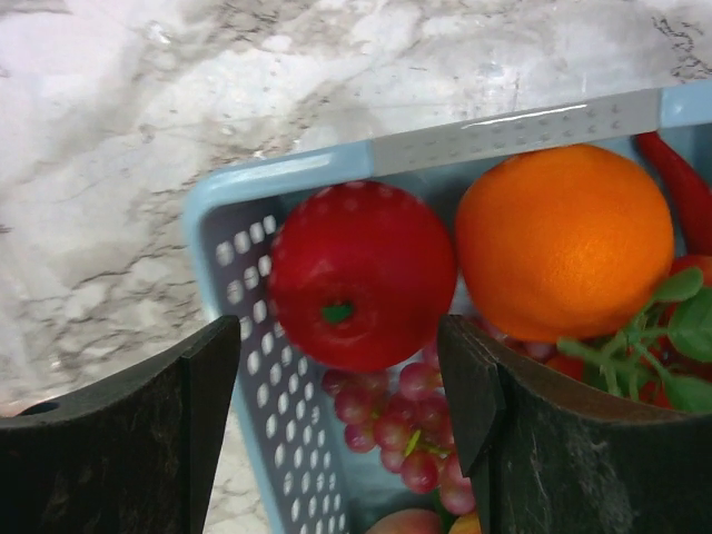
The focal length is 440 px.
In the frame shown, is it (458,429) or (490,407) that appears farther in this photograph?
(458,429)

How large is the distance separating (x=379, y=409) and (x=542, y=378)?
13.6 cm

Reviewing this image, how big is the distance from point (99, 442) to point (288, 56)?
182 millimetres

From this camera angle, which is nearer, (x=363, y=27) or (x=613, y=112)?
(x=613, y=112)

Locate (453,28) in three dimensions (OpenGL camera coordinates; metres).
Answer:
(0.042, 0.105, -0.190)

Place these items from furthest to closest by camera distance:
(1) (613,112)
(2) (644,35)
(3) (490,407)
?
1. (2) (644,35)
2. (1) (613,112)
3. (3) (490,407)

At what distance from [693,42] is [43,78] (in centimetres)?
29.8

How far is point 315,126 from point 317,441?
0.157 m

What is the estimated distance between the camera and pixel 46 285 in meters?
0.248

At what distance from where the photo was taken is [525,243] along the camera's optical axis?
14.1cm

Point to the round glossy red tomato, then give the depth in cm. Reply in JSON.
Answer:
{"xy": [362, 273], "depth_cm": 15.4}

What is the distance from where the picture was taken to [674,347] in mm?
144

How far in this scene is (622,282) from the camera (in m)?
0.137

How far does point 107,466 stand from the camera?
0.068 m

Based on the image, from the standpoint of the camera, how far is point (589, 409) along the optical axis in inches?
2.71

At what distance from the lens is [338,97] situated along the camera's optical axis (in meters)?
0.203

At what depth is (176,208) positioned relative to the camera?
0.744ft

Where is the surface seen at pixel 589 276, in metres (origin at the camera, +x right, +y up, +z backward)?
(0.073, -0.002, -0.137)
